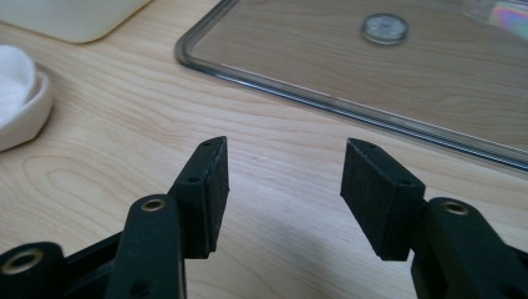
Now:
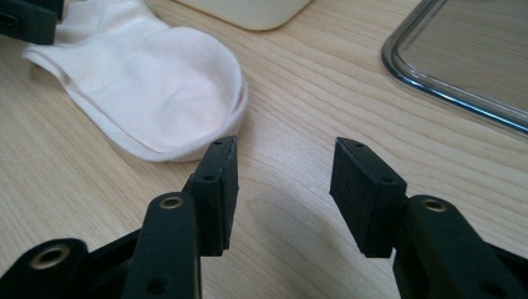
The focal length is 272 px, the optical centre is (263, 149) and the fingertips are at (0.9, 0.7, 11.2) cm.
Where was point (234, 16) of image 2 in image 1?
[57, 33]
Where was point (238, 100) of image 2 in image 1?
[31, 93]
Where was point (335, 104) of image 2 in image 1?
[133, 90]
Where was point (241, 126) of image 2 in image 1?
[47, 118]
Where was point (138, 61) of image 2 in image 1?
out of view
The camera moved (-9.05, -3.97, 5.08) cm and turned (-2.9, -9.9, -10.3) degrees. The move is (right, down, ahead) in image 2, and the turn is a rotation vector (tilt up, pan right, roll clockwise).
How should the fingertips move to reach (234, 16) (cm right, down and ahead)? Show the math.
Same point in image 1: (57, 33)
Lens distortion: small
Corrected for the turn = (57, 33) rotated by (2.9, 9.9, 10.3) degrees = (141, 0)
Disparity in x = 141 − 234 = -93 px
Pixels from centre = 141 − 263 = -122 px
Depth = (focal length × move right − pixels from centre × move ahead) ÷ disparity = (272 × (-9.05) − (-122) × 5.08) ÷ (-93) = (-2461.6 − (-619.76)) ÷ (-93) = -1841.84 ÷ (-93) = 19.8 cm
Right of the camera = (x − centre x) × depth ÷ focal length = (234 − 263) × 19.8 ÷ 272 = -2.1 cm
Down from the camera = (y − centre y) × depth ÷ focal length = (16 − 149) × 19.8 ÷ 272 = -9.7 cm
Offset = (right, down, depth) − fingertips = (-2.1, -9.7, 19.8) − (0.9, 0.7, 11.2) = (-3.0, -10.4, 8.6) cm
Between the fingers? no
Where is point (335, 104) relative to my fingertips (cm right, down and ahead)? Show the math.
Same point in image 1: (133, 90)
Lens distortion: small
Corrected for the turn = (133, 90) rotated by (2.9, 9.9, 10.3) degrees = (198, 62)
Disparity in x = 198 − 335 = -137 px
Pixels from centre = 198 − 263 = -65 px
Depth = (focal length × move right − pixels from centre × move ahead) ÷ disparity = (272 × (-9.05) − (-65) × 5.08) ÷ (-137) = (-2461.6 − (-330.2)) ÷ (-137) = -2131.4 ÷ (-137) = 15.6 cm
Right of the camera = (x − centre x) × depth ÷ focal length = (335 − 263) × 15.6 ÷ 272 = 4.1 cm
Down from the camera = (y − centre y) × depth ÷ focal length = (104 − 149) × 15.6 ÷ 272 = -2.6 cm
Offset = (right, down, depth) − fingertips = (4.1, -2.6, 15.6) − (0.9, 0.7, 11.2) = (3.2, -3.3, 4.4) cm
Between the fingers? no
